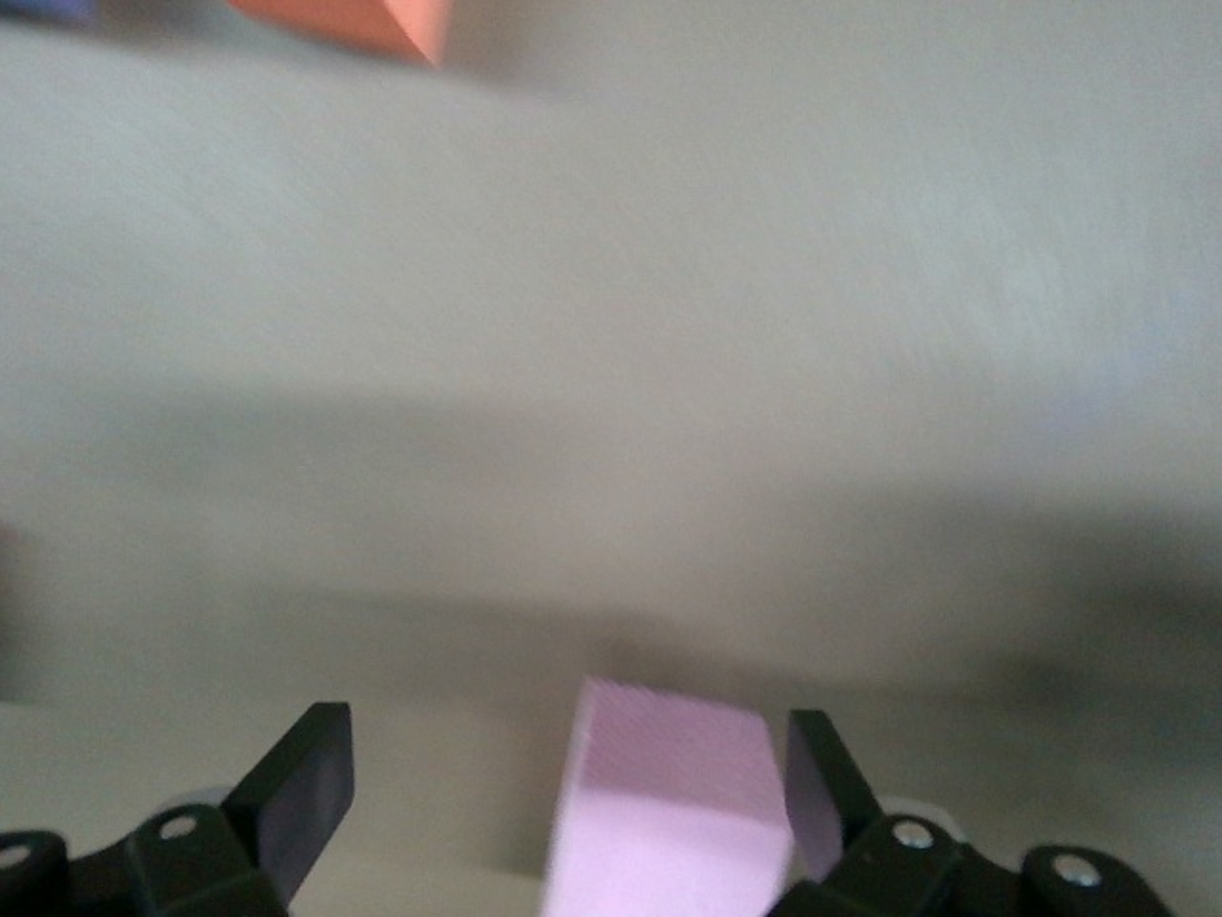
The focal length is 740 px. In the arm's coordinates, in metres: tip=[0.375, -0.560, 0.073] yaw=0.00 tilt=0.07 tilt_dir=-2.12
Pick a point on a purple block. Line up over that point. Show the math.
Purple block: at (673, 830)
Going straight down, the gripper lands at: (594, 620)
Error right in the image ≈ 0.023 m
Error up in the image ≈ -0.037 m
Image right, in the arm's axes = (cos(yaw), sin(yaw)) = (cos(0.00), sin(0.00)) = (1.000, 0.000)
Image up, in the arm's axes = (-sin(yaw), cos(yaw)) = (0.000, 1.000)
Move = error right × image right + error up × image up = 0.023 × (1.000, 0.000) + (-0.037) × (0.000, 1.000) = (0.023, -0.037) m
New position = tip + move = (0.375, -0.560) + (0.023, -0.037) = (0.398, -0.597) m
Distance to move = √(0.023² + (-0.037)²) = 0.044 m
Already lined up (within 0.02 m)? 0.044 ≥ 0.02, so no
